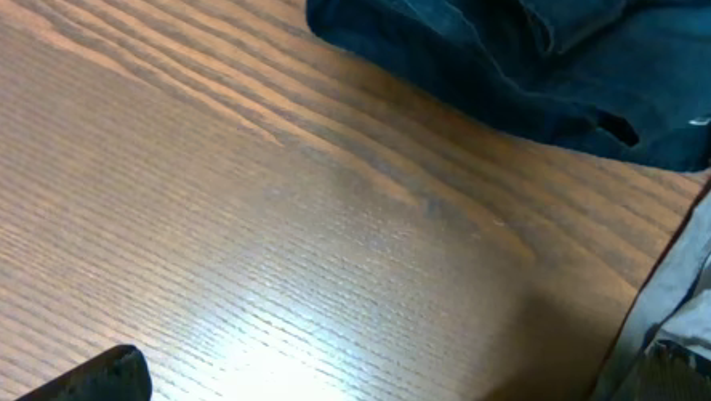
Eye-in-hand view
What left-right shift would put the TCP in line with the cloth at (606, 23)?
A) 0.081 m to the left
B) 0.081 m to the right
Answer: B)
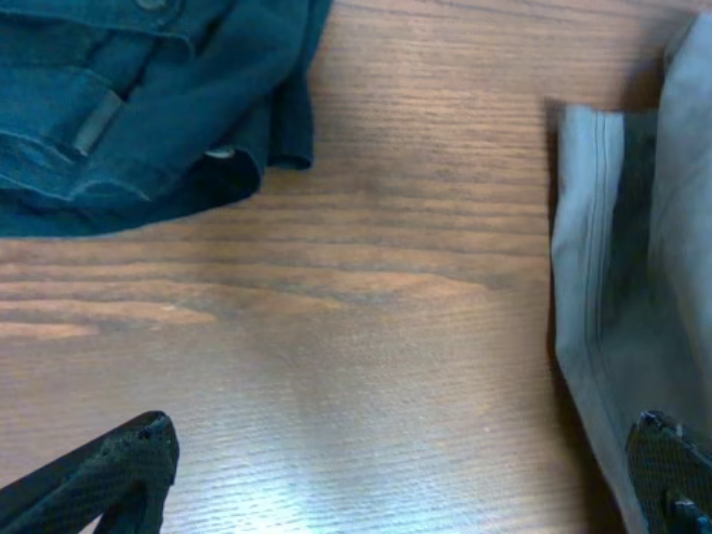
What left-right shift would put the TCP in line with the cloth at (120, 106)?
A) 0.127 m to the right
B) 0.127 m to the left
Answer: B)
